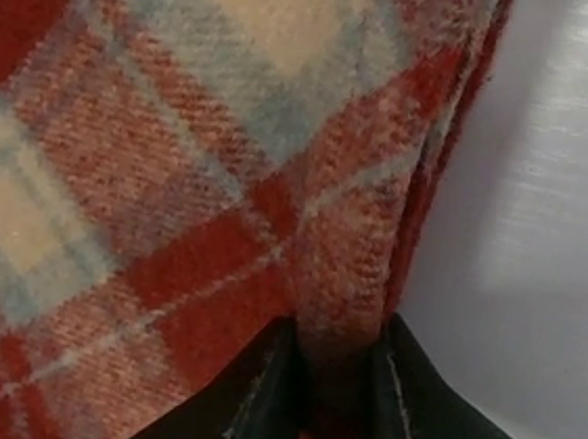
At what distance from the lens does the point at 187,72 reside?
0.131 m

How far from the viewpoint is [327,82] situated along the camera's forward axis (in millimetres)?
119

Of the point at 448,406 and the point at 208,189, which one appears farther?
the point at 208,189

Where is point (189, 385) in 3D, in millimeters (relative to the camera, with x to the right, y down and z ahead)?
(-19, 31, 155)

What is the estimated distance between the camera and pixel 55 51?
0.471 feet

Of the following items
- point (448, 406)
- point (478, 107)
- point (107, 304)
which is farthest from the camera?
point (107, 304)

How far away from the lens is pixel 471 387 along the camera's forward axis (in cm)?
13.7

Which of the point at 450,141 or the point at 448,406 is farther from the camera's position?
the point at 450,141

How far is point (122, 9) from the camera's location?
0.438 ft

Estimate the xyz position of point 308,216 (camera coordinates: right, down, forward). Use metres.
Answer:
(0.002, 0.000, 0.126)

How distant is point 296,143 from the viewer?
0.409ft

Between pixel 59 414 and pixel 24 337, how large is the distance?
1.8 centimetres

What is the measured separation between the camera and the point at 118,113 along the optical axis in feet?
0.462

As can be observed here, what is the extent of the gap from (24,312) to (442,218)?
0.090 m

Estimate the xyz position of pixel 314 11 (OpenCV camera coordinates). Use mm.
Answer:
(3, -29, 117)

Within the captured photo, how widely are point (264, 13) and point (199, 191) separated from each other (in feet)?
0.104

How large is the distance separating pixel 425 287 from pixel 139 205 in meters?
0.051

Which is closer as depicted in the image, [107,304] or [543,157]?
[543,157]

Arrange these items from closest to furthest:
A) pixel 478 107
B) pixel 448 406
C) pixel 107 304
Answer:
pixel 448 406, pixel 478 107, pixel 107 304

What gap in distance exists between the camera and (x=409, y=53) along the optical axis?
0.364 feet

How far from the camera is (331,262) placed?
0.125m

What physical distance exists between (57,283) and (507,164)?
0.295 feet

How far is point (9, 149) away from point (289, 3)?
0.067 metres
